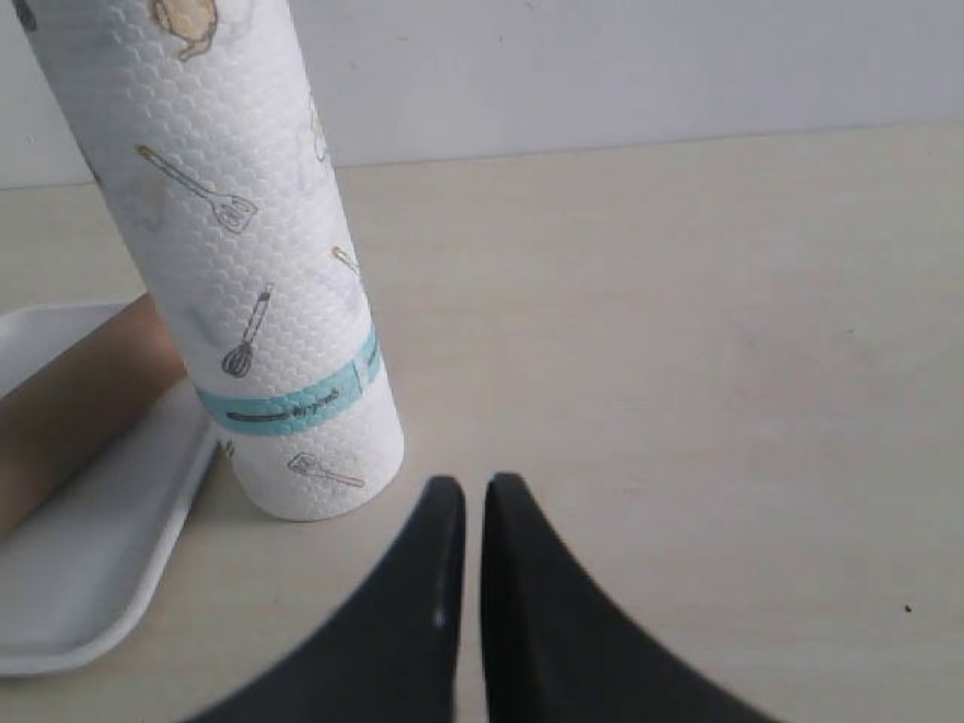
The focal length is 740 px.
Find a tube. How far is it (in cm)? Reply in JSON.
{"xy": [74, 405], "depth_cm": 37.4}
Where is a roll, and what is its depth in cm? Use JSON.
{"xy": [256, 258], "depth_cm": 26.2}
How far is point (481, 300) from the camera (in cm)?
48.2
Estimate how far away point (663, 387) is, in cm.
39.6
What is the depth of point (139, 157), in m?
0.235
